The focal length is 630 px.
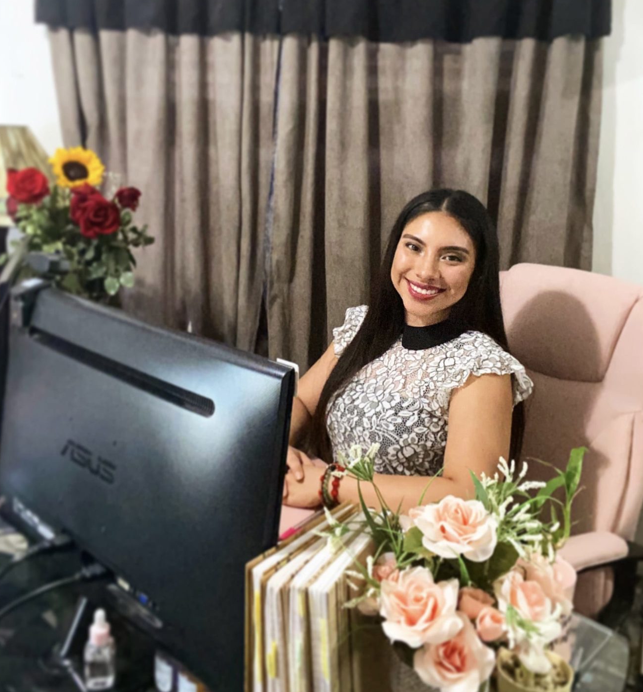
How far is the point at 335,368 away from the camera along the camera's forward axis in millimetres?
988

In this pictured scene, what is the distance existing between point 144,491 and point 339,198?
54 cm

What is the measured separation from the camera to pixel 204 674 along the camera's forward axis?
755mm

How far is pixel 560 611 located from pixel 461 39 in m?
0.80

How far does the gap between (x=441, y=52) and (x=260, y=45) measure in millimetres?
330

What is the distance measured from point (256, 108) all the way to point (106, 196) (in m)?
0.38

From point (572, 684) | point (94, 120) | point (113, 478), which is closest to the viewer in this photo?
point (572, 684)

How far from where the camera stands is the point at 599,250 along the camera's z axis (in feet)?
3.05

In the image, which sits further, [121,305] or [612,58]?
[121,305]

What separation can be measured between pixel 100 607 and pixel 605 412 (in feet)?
2.69

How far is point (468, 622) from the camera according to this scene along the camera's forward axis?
0.63m

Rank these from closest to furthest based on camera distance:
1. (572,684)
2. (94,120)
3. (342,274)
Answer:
(572,684), (342,274), (94,120)

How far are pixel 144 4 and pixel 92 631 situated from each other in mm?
1069

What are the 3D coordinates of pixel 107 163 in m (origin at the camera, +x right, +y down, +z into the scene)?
(-0.43, -0.37, 1.28)

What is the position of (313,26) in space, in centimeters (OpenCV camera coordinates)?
(-1, -53, 104)

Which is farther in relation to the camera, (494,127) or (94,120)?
(94,120)

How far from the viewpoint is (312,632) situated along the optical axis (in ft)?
2.18

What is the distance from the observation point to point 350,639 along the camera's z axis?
0.68 m

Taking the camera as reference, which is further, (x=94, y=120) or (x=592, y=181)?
(x=94, y=120)

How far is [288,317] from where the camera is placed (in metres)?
1.08

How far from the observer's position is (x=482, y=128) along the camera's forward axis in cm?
94

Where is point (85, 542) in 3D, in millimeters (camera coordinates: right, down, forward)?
(-340, 283, 921)

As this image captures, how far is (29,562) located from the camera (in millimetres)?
1133
